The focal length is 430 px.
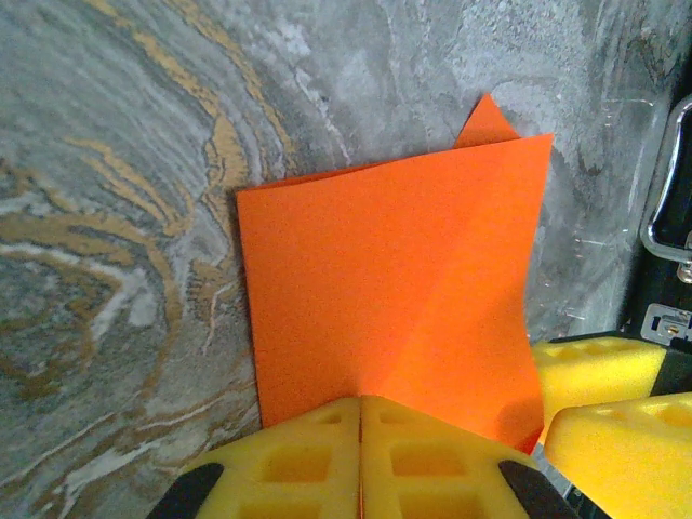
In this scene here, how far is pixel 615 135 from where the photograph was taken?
192mm

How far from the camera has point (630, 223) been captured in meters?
0.262

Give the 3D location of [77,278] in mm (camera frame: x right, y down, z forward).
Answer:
(-32, 2, 49)

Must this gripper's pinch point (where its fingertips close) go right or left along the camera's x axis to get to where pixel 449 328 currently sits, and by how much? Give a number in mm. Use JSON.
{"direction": "right", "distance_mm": 24}

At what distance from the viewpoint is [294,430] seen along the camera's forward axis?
0.241 feet

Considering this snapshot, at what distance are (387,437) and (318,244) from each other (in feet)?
0.112

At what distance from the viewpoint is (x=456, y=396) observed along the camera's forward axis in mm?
118

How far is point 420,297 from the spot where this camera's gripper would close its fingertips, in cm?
3.0

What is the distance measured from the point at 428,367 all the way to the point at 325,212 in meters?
0.054

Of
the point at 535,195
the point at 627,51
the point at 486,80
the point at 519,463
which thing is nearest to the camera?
the point at 519,463

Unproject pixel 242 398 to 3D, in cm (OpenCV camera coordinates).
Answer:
(-1.8, 2.3, 7.1)

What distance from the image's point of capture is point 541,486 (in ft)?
0.186

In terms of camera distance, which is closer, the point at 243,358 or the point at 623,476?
the point at 243,358

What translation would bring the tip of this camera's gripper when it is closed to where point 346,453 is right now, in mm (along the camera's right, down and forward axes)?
(-2, -5, -27)

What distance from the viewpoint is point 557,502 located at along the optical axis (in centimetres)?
5.3

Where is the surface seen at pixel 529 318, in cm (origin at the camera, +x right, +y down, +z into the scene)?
(7.0, 2.3, 16.7)

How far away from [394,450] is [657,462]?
0.075 m

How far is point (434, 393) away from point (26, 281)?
92 millimetres

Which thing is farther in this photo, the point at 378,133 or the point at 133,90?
the point at 378,133

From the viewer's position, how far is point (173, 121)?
5.2 centimetres

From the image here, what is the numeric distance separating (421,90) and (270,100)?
0.037 m

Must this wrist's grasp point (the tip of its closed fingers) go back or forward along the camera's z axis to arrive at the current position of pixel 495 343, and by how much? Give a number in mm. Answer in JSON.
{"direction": "forward", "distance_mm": 33}

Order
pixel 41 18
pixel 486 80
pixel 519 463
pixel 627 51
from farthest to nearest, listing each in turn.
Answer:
1. pixel 627 51
2. pixel 486 80
3. pixel 519 463
4. pixel 41 18

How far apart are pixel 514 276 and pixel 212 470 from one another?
0.098 m

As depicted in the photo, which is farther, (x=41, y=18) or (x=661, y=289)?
(x=661, y=289)

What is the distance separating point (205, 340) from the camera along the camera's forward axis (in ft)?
0.207

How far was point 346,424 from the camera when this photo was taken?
76mm
